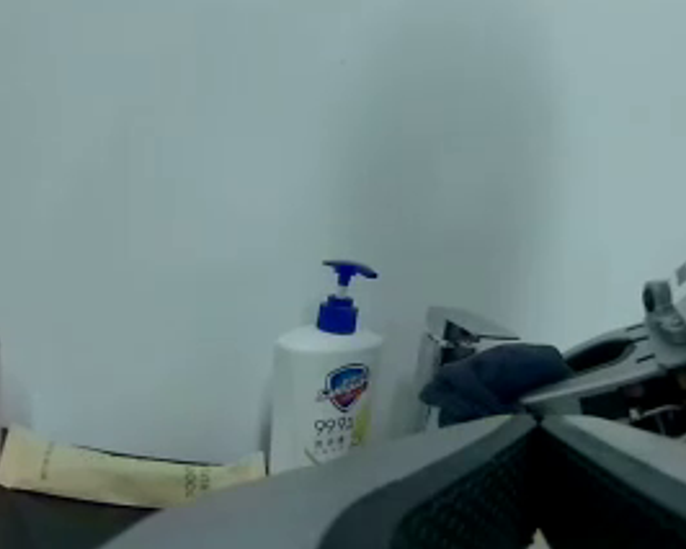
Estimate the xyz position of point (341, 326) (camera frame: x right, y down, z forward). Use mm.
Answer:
(-2, 40, 320)

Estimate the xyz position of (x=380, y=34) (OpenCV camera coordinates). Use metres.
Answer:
(0.020, -0.234, 0.353)

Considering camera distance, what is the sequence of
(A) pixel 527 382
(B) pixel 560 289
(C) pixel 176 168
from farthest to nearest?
(B) pixel 560 289
(C) pixel 176 168
(A) pixel 527 382

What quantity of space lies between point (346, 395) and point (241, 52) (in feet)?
0.987

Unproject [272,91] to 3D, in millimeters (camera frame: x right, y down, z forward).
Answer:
(-72, -158, 349)

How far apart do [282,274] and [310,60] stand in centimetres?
19.5

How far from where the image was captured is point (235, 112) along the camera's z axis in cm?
34.7

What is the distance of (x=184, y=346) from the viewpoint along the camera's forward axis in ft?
1.216

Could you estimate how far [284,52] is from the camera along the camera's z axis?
13.55 inches

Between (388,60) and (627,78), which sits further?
(627,78)

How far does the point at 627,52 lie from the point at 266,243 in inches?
21.72

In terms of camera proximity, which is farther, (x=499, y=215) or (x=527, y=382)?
(x=499, y=215)

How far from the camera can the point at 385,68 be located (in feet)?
1.182

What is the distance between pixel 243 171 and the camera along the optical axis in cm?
35.6

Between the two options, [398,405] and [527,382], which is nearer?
[527,382]

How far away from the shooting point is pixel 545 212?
417 mm

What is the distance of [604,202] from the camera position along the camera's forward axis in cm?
43.2

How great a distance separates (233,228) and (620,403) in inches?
12.92

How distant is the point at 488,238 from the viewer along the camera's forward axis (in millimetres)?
409

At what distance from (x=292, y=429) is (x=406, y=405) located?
152 millimetres

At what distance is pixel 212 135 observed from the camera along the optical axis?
34.8 centimetres

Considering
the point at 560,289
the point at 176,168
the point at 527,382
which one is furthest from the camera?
the point at 560,289

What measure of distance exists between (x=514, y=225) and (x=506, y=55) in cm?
20.4
